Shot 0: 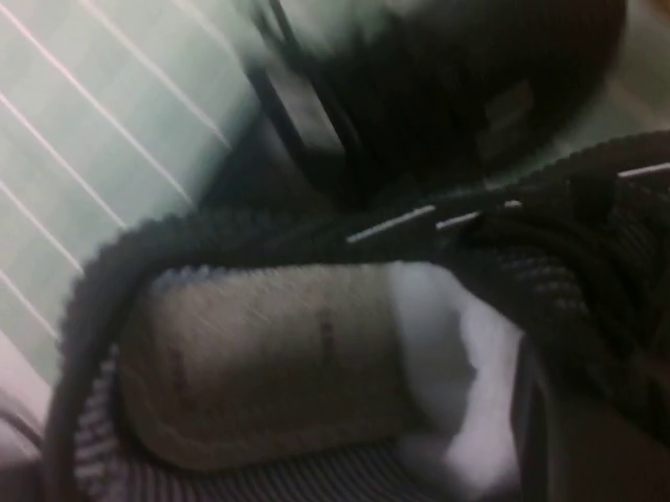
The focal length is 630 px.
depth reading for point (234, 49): 0.387m.
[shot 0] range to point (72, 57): 0.404m.
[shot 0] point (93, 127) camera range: 0.396m.
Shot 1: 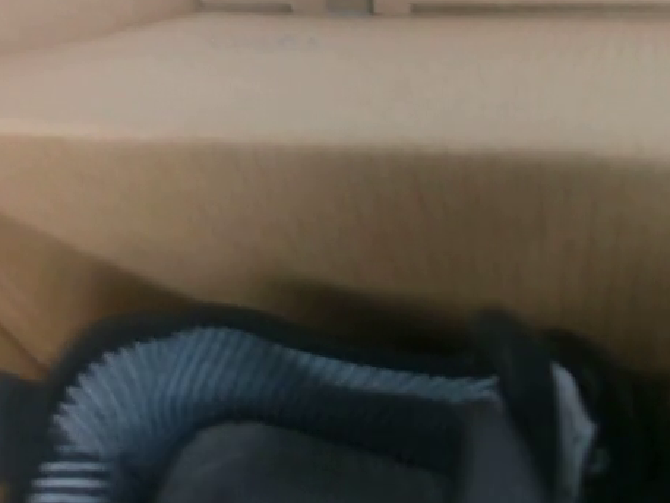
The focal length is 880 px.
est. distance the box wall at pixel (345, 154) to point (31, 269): 0.094m.
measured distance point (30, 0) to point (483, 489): 0.243m.
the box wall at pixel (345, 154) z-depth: 0.168m.
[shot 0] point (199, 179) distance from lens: 0.377m.
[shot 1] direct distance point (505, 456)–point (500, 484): 0.006m.
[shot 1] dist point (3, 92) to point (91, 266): 0.047m.
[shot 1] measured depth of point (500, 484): 0.092m.
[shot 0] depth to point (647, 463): 0.075m.
